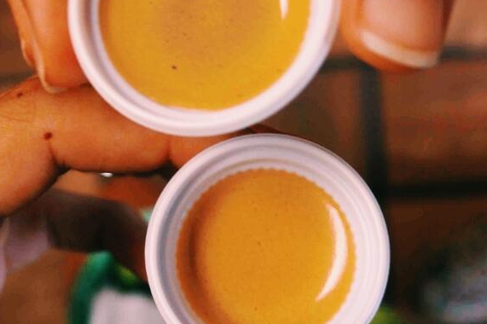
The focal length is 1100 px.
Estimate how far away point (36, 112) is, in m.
0.193
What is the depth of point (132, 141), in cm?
19.8
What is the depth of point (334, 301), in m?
0.191
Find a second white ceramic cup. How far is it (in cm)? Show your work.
Pixel: (324, 180)
Endpoints: (155, 202), (379, 302)
Size in the image = √((379 - 155)² + (302 - 202)²) = 245 px
Real size ≈ 4.2 cm
Depth = focal length · real size / size in the image = 1100 · 4.2 / 245 = 18.9 cm
